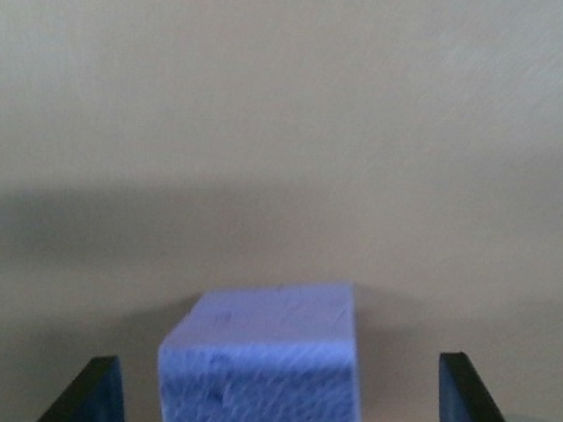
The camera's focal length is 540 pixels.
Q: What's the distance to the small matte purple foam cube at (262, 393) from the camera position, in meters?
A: 0.164 meters
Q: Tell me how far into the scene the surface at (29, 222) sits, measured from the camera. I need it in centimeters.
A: 23.2 centimeters
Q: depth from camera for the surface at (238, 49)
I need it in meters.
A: 0.212 meters
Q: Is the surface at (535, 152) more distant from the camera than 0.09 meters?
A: Yes
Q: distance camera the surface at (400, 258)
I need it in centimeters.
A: 21.8 centimeters
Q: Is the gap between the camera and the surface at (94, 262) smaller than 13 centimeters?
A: No
